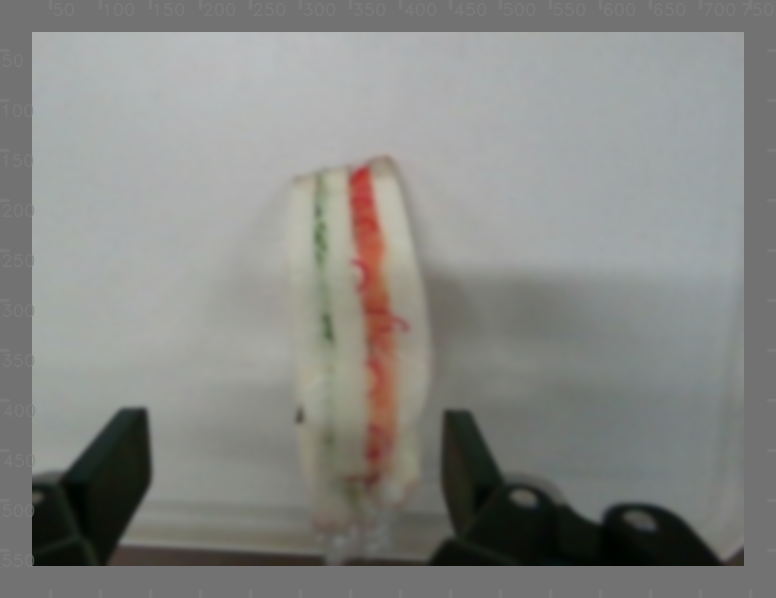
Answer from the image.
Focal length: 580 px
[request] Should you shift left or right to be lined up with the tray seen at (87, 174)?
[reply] left
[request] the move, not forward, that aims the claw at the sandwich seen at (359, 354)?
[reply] 0.019m right / 0.005m up
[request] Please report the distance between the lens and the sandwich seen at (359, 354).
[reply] approximately 0.205m
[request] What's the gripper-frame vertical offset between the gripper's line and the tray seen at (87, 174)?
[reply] 0.065m up
